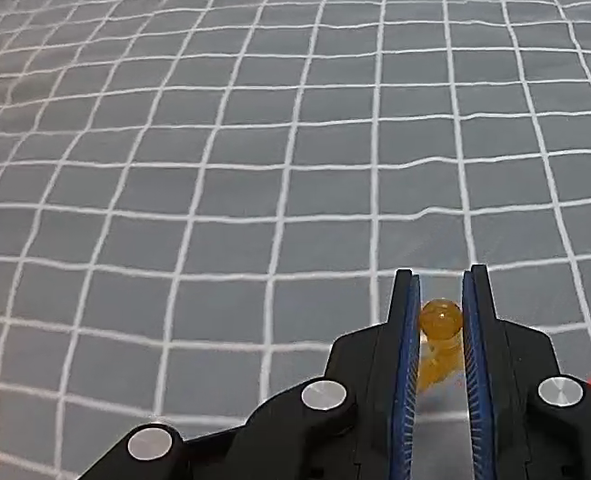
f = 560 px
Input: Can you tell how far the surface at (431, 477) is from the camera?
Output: 207 mm
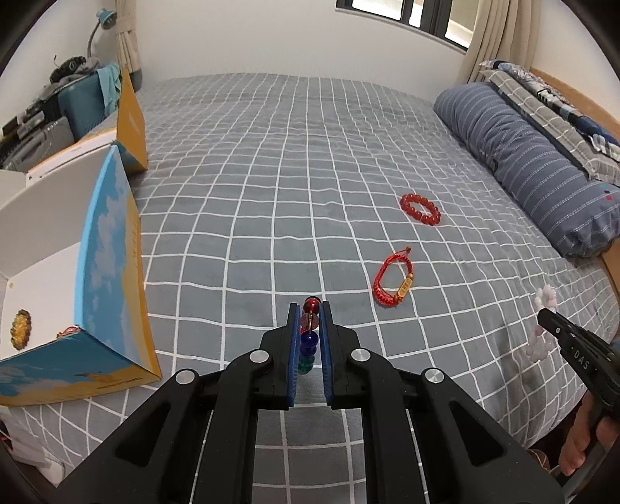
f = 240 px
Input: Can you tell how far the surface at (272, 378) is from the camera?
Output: 67 mm
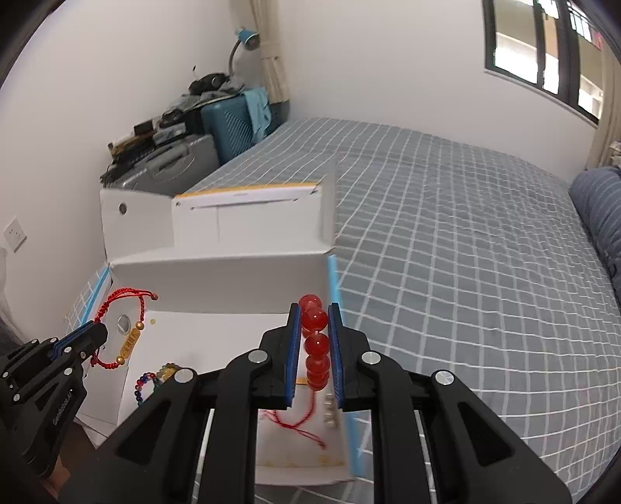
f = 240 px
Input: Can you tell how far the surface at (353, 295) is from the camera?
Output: 371 mm
